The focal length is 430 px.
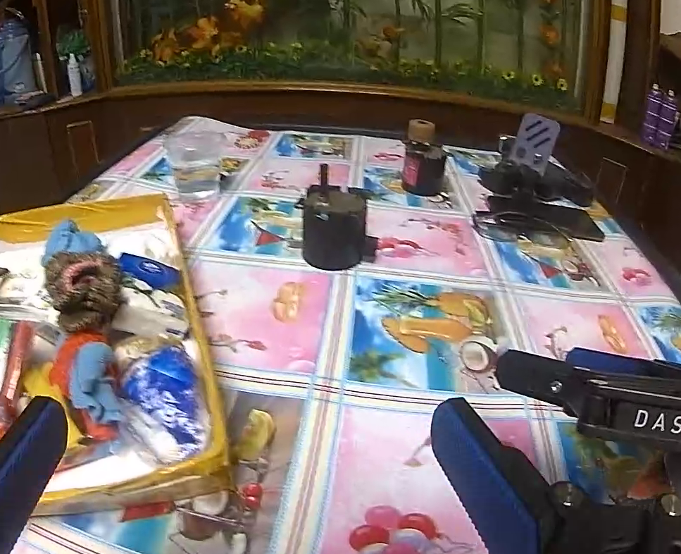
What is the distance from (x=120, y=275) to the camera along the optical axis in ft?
0.889

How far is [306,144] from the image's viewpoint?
71.6cm

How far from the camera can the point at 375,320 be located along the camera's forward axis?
1.137ft

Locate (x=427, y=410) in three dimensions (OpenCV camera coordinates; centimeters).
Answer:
(5.9, 8.6, 27.2)

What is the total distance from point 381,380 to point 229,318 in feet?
0.419

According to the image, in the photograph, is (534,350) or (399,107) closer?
(534,350)

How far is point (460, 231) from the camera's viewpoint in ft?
1.594

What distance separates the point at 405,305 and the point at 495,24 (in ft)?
4.574

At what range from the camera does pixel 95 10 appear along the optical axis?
119.1cm

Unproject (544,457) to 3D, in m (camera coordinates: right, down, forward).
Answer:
(0.138, 0.114, 0.242)

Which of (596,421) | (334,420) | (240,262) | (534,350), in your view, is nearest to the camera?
(596,421)

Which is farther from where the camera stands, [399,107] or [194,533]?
[399,107]

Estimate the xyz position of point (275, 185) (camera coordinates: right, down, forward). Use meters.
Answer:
(-0.085, -0.122, 0.562)

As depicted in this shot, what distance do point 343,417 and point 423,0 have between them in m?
1.464

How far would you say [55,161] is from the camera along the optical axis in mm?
1359

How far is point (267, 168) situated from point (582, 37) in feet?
4.615

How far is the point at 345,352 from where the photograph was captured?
312 mm

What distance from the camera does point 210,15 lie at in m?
1.266

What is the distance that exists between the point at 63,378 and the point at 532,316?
365 mm

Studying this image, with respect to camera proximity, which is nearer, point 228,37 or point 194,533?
point 194,533

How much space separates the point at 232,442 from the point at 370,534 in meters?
0.098

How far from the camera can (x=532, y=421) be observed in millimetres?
267

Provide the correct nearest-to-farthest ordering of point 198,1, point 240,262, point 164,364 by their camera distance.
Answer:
point 164,364, point 240,262, point 198,1
